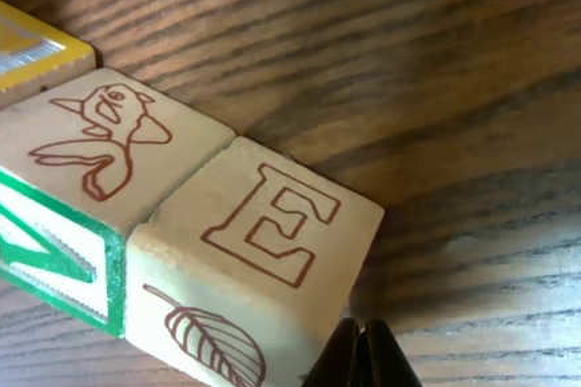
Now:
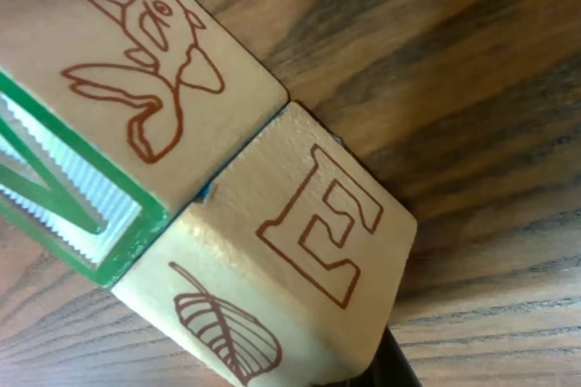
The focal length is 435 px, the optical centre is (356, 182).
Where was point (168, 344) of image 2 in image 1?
[104, 363]
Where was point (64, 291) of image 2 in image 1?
[2, 305]
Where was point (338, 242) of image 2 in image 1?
moved
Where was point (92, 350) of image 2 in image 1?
[21, 362]
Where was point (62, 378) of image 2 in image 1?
out of view
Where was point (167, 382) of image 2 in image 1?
out of view
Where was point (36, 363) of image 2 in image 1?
out of view
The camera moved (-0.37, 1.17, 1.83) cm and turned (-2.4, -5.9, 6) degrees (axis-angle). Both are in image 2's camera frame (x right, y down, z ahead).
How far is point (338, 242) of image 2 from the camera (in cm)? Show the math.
Match in image 1: it moved, so can't triangulate
Estimated depth ≈ 6.5 cm
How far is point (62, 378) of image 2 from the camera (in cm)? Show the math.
Match in image 1: out of view, so can't triangulate
Estimated depth ≈ 22.4 cm
